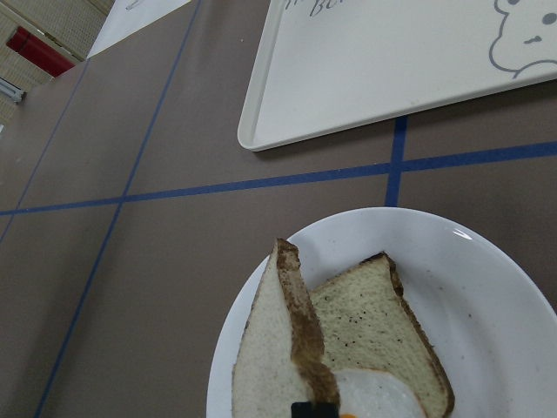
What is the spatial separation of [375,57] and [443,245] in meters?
0.187

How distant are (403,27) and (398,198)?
6.09 inches

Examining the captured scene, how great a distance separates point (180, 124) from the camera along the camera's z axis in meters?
0.474

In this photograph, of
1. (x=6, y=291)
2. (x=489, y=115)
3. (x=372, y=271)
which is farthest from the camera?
(x=6, y=291)

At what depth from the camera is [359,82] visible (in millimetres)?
325

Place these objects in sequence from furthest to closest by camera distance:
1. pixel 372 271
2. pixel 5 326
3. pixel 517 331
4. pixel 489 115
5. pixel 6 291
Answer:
pixel 6 291 → pixel 5 326 → pixel 489 115 → pixel 372 271 → pixel 517 331

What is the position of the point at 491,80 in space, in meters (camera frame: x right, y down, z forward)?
(0.137, -0.082, 0.259)

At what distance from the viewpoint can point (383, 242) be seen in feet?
0.760

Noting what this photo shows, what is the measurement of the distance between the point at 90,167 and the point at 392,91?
1.458 feet

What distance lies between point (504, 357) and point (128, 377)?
297 mm

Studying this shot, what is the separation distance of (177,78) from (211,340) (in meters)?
0.357

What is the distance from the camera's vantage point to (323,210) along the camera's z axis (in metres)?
0.294

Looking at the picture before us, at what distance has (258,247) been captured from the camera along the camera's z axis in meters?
0.316

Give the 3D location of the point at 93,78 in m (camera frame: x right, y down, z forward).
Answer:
(-0.329, -0.229, 0.713)

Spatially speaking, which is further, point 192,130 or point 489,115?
point 192,130

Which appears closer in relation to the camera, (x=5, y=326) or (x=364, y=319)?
(x=364, y=319)

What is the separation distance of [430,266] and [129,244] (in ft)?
1.071

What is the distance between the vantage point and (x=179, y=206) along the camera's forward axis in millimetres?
403

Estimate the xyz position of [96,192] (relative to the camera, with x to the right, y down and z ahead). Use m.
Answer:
(-0.241, -0.021, 0.530)

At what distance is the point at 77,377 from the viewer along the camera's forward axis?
391 mm

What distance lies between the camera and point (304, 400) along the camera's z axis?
0.133 meters

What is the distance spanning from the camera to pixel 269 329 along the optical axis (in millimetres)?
158

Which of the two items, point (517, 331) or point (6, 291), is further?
point (6, 291)
